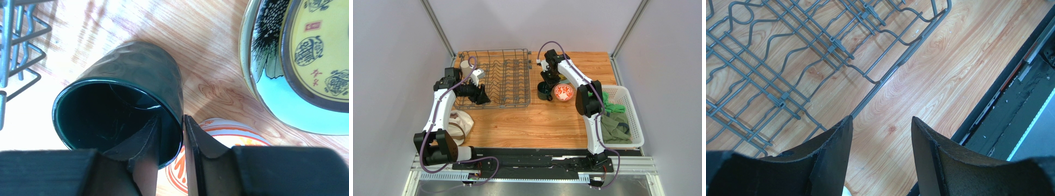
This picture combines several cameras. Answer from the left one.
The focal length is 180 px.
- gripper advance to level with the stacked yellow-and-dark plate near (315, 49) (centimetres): 3
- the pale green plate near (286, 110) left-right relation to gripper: right
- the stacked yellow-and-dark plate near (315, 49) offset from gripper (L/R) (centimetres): 11 right
